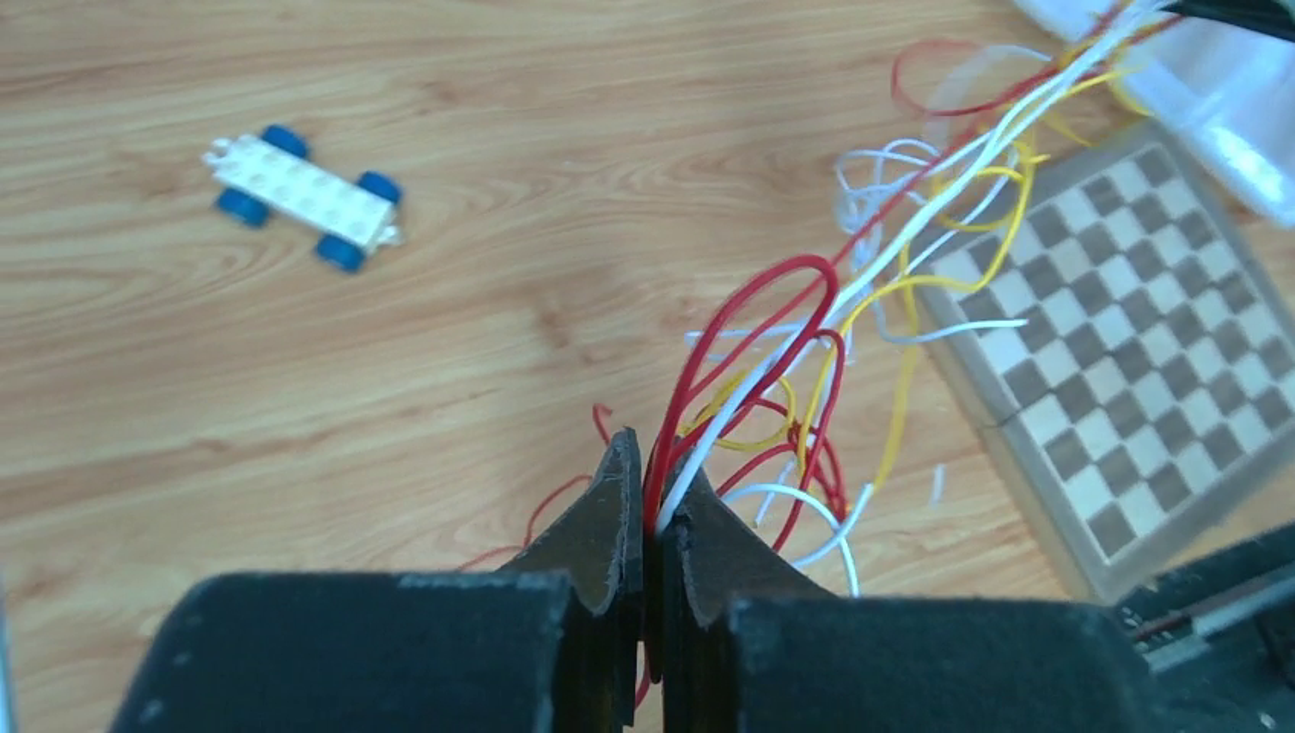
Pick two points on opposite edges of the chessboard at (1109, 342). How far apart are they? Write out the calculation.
Physical size ~ 26.3 cm
Endpoints: (1027, 214), (1222, 516)
Size in the image = sqrt((1222 - 1027)**2 + (516 - 214)**2) = 359 px
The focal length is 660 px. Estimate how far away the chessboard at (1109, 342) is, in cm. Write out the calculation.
Depth = focal length * physical size / size in the image = 660 * 26.3 / 359 = 48.4 cm
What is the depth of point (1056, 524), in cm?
45.2
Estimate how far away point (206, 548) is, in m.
0.374
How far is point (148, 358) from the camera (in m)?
0.387
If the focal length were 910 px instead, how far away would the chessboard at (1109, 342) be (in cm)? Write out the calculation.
Depth = focal length * physical size / size in the image = 910 * 26.3 / 359 = 66.7 cm
